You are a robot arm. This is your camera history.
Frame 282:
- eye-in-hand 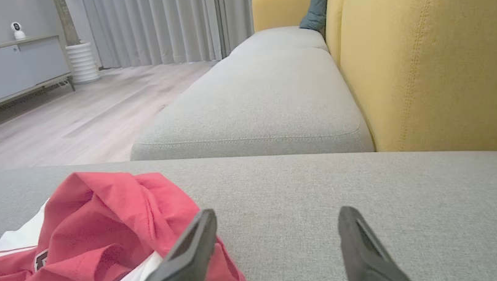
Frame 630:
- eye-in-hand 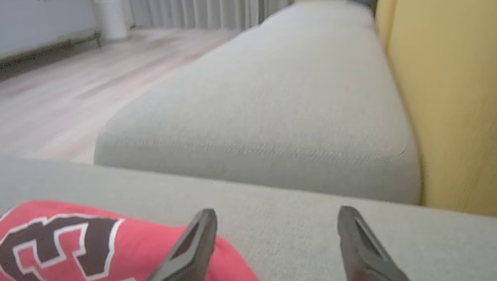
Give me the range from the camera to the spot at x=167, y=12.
382 cm.
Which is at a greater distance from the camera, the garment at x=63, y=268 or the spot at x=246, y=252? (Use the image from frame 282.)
The spot at x=246, y=252.
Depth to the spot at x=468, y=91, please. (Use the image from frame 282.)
49 cm.
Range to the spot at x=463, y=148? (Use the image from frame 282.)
52 cm.
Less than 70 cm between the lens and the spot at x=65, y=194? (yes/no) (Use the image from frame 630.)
Yes.
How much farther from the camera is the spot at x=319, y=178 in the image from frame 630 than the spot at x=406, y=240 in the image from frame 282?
17 cm.
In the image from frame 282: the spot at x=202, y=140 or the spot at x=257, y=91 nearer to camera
The spot at x=202, y=140.
